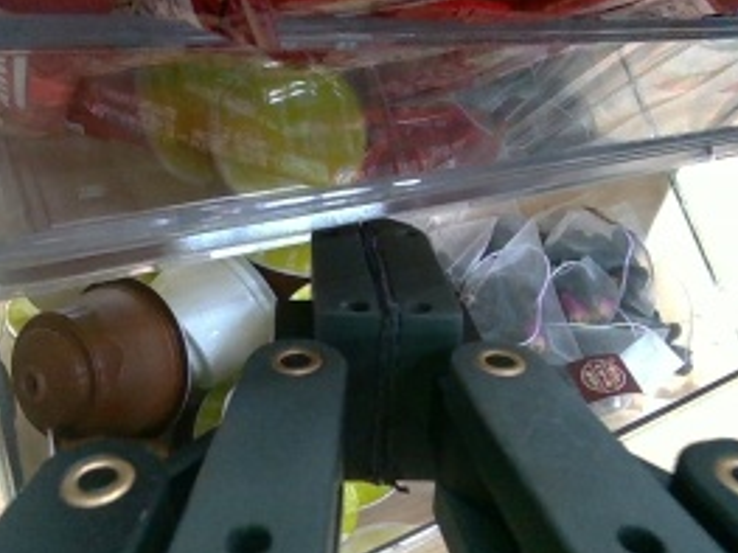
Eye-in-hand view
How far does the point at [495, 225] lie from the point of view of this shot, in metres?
Looks like 0.228 m.

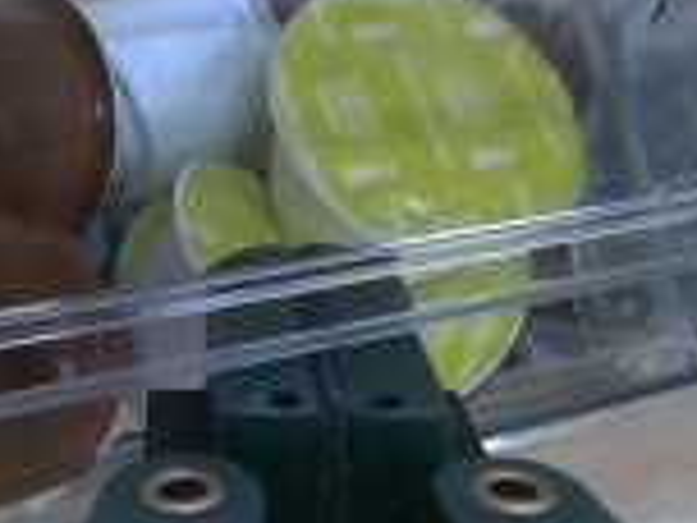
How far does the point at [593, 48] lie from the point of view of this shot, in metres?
Looks like 0.199 m.

